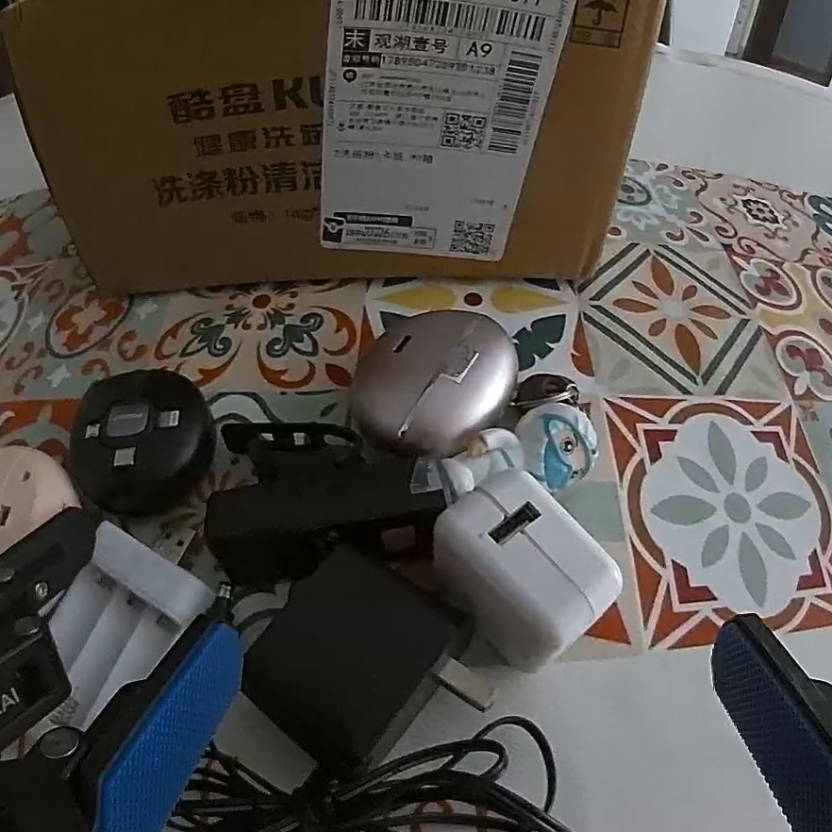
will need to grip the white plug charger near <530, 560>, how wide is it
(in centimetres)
About 4.6 centimetres.
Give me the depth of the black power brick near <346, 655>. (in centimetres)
Approximately 13.6 centimetres.
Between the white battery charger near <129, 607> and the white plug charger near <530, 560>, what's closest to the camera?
Closer: the white plug charger
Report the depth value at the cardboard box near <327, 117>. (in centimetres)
I'd estimate 16.8 centimetres.
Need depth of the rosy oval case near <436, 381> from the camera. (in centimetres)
It's roughly 18.1 centimetres from the lens.
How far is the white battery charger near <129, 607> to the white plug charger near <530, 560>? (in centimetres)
I'd say 12.6 centimetres.
